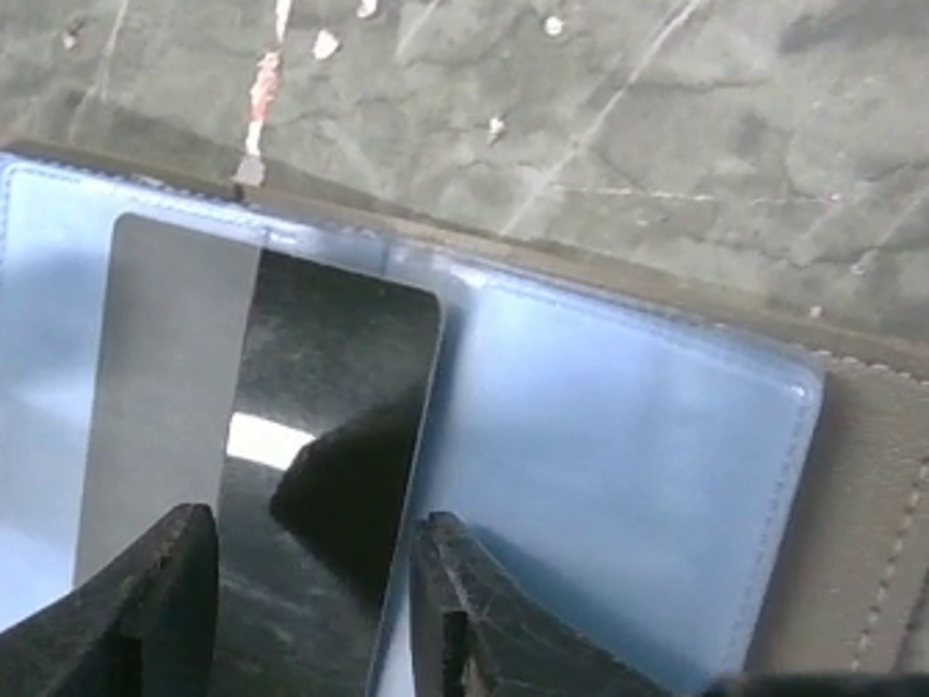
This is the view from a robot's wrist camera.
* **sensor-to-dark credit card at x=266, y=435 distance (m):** 0.159
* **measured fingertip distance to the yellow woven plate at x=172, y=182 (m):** no yellow woven plate visible
